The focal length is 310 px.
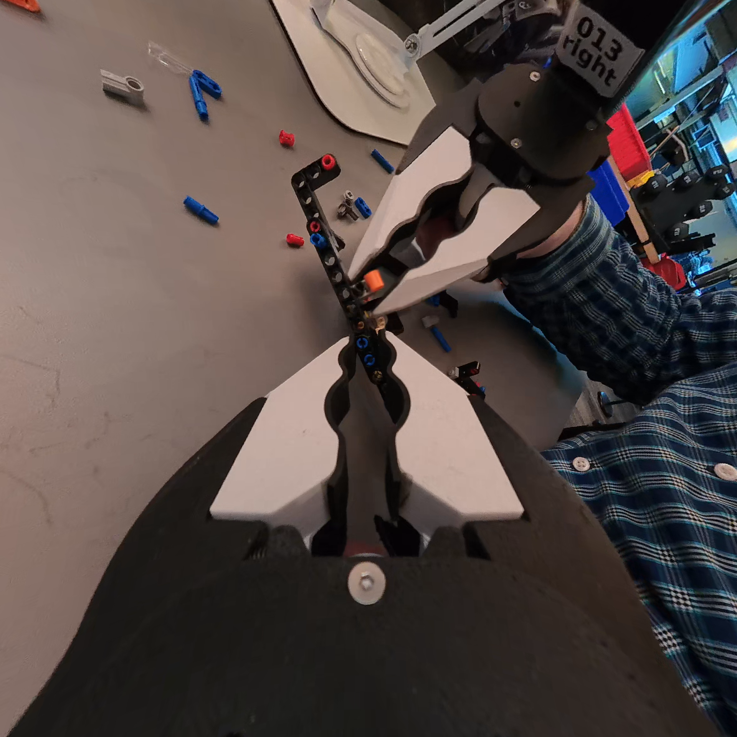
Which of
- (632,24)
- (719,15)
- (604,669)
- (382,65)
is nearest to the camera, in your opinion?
(604,669)

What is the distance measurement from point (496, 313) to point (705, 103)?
6999 millimetres

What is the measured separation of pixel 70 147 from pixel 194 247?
5.7cm

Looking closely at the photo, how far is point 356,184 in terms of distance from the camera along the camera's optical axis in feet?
0.811

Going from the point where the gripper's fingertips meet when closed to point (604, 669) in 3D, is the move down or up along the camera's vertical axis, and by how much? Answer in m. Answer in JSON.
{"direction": "down", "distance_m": 0.055}

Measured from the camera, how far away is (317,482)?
69 mm

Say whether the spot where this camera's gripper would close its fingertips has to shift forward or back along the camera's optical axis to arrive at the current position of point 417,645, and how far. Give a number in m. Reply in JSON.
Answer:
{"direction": "back", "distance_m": 0.109}

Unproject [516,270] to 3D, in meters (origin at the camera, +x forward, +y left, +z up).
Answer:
(0.275, -0.132, 0.087)

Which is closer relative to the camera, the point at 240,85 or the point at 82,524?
the point at 82,524

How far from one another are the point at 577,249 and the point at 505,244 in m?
0.140

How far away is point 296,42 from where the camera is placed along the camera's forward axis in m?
0.247

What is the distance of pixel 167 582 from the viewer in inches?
2.07

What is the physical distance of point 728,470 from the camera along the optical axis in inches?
7.43

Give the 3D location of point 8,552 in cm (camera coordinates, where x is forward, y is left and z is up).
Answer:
(9.0, 10.5, -5.4)

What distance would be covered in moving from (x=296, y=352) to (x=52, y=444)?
9.9 cm

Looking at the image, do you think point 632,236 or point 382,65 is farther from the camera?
point 632,236

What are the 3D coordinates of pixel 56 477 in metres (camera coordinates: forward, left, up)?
(0.100, 0.101, -0.035)

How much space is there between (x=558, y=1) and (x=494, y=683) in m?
0.748

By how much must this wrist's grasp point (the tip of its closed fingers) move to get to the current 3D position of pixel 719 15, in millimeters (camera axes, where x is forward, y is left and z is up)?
(3674, -4338, 4347)

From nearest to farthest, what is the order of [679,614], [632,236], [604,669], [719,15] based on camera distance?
[604,669]
[679,614]
[632,236]
[719,15]

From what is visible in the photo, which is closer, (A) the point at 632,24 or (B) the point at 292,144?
(A) the point at 632,24

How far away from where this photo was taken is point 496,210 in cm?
16.0

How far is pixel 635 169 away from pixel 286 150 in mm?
1974

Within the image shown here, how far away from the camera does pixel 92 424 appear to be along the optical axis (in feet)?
0.359

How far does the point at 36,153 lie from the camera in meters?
0.122

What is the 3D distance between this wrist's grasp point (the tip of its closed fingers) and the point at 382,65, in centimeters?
33.1

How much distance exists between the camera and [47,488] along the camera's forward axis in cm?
9.8
